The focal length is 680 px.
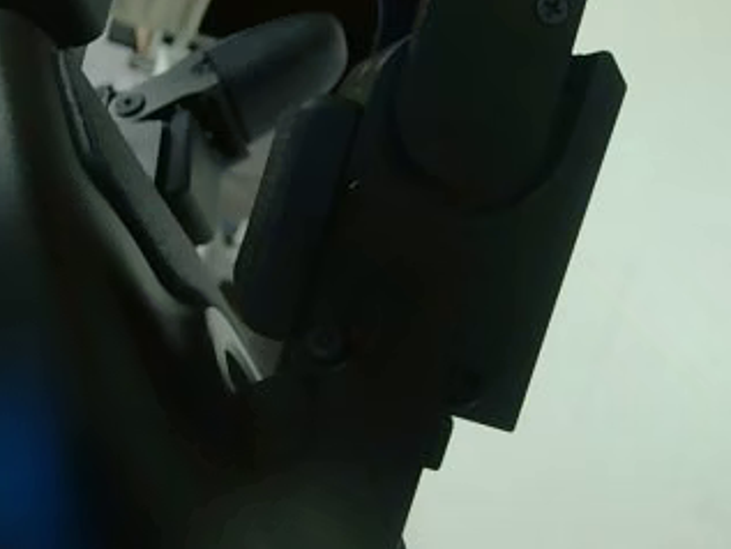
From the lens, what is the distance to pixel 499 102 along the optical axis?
0.073 meters

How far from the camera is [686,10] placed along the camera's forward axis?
30.7 centimetres

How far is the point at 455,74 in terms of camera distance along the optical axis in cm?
7.2

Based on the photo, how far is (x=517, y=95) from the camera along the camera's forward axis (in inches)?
2.88

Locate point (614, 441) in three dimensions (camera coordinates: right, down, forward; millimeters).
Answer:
(99, 66, 303)

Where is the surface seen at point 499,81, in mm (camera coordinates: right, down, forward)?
(14, -20, 73)

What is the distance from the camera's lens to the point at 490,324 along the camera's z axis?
0.076m

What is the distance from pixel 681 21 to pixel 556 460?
0.654 ft

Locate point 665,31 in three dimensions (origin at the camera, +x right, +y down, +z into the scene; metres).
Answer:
(0.132, -0.109, 0.314)

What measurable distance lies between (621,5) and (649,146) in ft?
0.266

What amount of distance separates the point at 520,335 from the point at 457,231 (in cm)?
1.3

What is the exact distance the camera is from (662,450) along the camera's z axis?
283 mm

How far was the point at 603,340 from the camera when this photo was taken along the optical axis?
12.53 inches

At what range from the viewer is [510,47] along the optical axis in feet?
0.238

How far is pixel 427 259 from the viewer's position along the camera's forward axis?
75 mm
